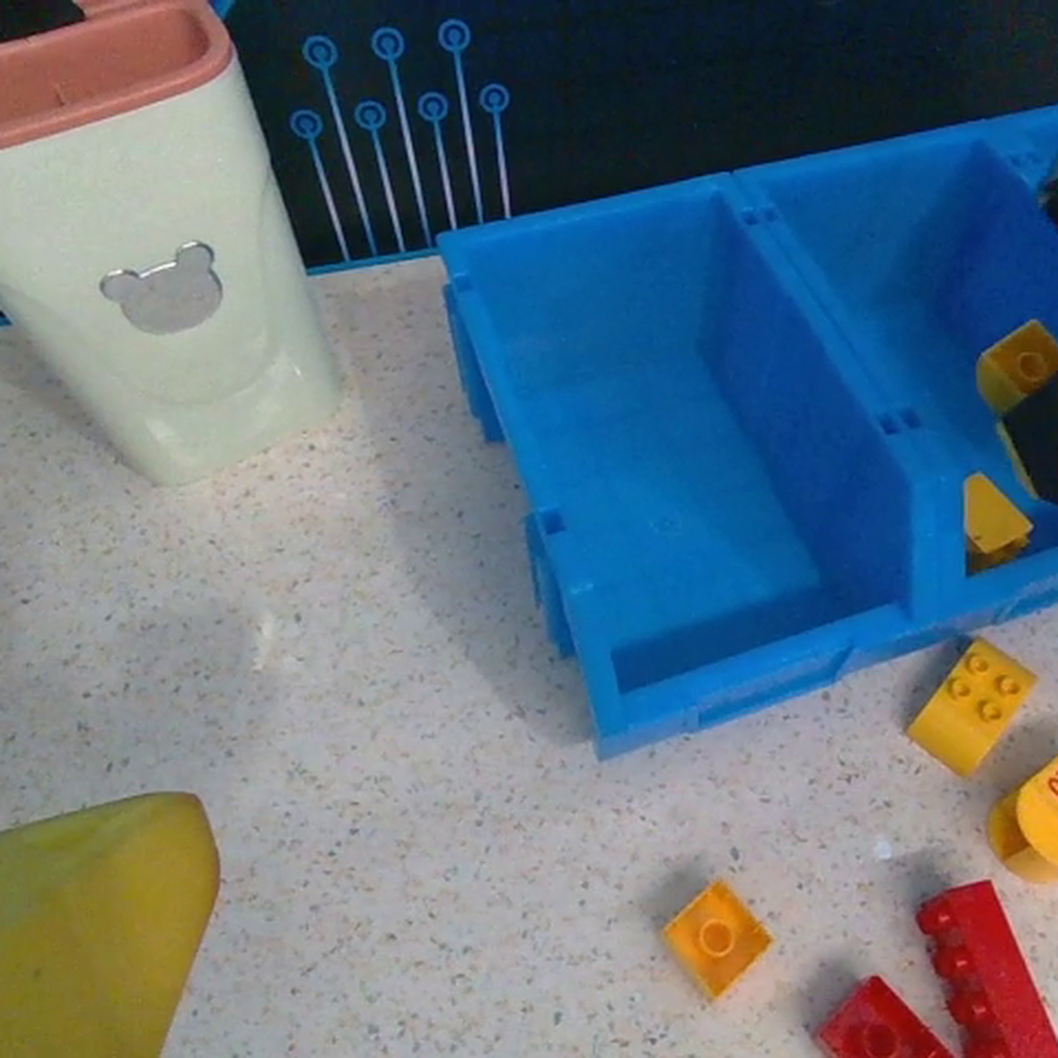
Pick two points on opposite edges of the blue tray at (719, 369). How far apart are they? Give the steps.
Actual span: about 25.0 cm
Opposite edges: (799, 159), (967, 631)
Span in pixels = sqrt((967 - 799)^2 + (631 - 159)^2) = 501 px
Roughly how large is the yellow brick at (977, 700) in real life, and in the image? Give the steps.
Actual span: about 5.9 cm
Opposite edges: (935, 758), (1010, 656)
Span in pixels = sqrt((1010 - 935)^2 + (758 - 656)^2) = 127 px
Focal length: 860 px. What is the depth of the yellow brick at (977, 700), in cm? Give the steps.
Depth = focal length * actual span / span in pixels = 860 * 5.9 / 127 = 40.0 cm
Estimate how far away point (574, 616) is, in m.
0.31
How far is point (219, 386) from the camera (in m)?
0.42
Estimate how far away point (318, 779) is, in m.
0.38
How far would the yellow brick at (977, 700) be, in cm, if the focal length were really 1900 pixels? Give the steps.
Depth = focal length * actual span / span in pixels = 1900 * 5.9 / 127 = 88.3 cm
